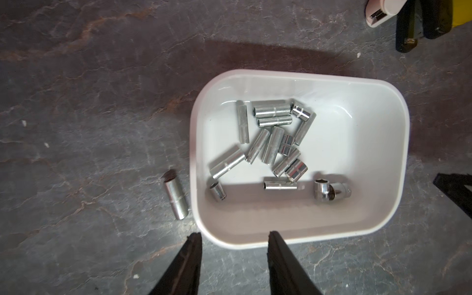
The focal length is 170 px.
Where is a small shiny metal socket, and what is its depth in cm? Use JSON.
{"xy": [258, 144], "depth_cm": 21.9}
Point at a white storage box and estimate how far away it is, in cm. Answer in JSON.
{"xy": [353, 148], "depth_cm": 24.9}
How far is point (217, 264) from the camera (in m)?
0.233
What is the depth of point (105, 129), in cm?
19.4
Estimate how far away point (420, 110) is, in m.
0.269
